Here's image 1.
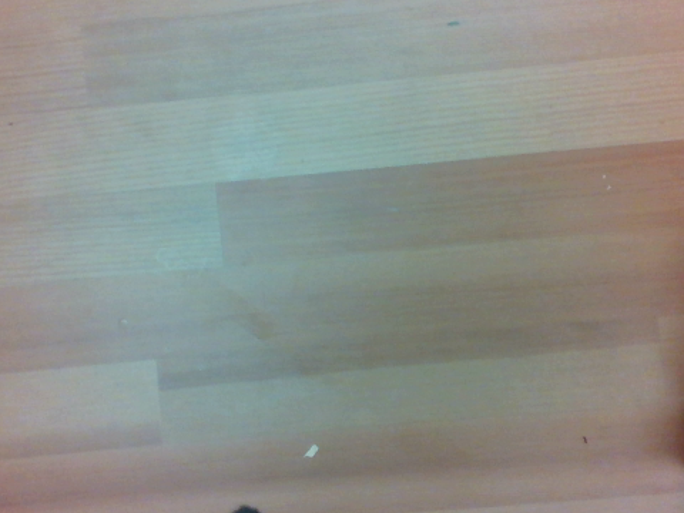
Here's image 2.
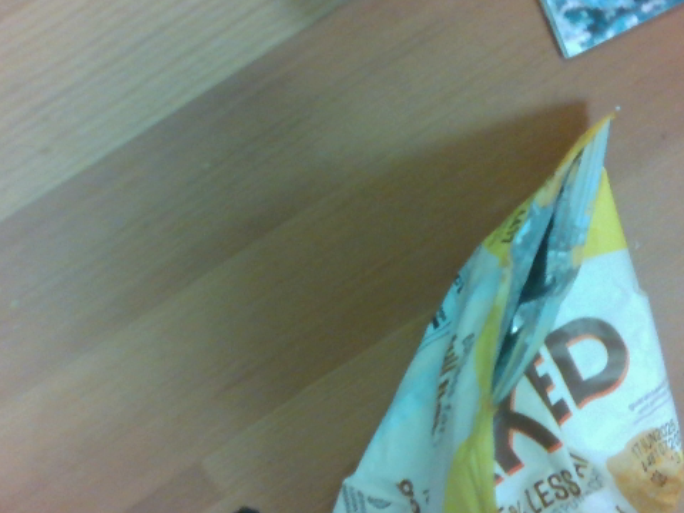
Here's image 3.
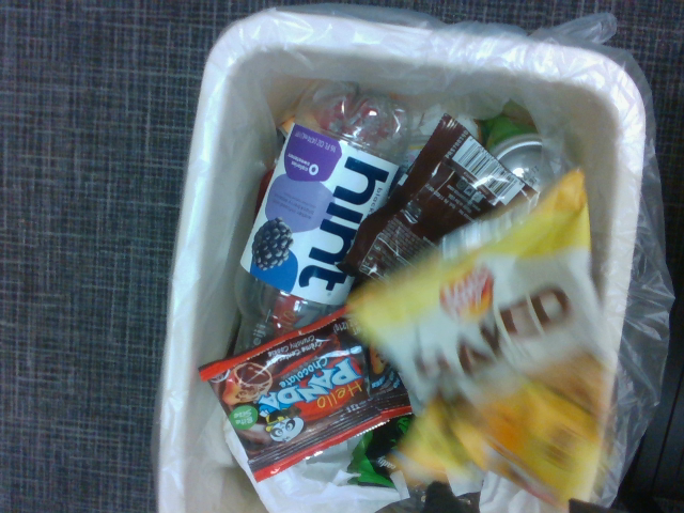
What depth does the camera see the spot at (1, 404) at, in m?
0.369 meters
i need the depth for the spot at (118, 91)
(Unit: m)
0.343 meters
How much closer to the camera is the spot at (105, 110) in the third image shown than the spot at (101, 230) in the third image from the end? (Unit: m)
0.087 meters
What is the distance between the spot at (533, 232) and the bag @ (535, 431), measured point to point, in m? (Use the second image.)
0.061 meters
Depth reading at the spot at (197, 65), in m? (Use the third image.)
0.336 meters
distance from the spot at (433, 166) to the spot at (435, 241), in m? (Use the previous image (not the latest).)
0.022 meters
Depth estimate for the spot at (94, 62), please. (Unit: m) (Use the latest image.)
0.343 meters
